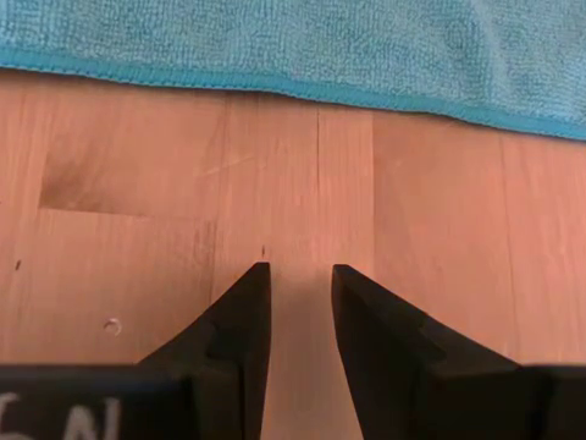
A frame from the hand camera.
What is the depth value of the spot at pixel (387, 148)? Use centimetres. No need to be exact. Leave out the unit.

13

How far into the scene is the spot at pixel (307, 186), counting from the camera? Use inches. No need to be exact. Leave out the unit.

5

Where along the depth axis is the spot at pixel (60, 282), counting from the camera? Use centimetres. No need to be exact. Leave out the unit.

10

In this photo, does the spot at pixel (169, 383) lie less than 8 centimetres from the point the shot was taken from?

Yes

